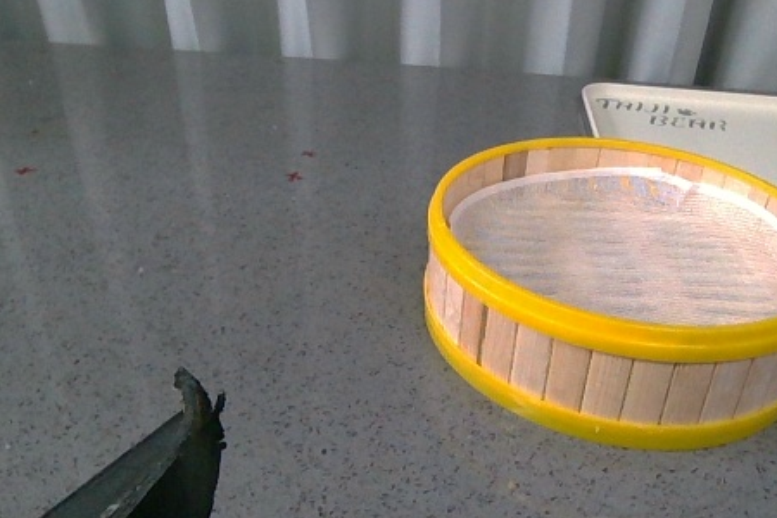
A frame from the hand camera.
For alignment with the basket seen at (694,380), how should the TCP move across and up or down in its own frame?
Right by 10 cm, down by 12 cm.

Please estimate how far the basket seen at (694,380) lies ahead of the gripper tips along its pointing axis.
Approx. 16 cm.

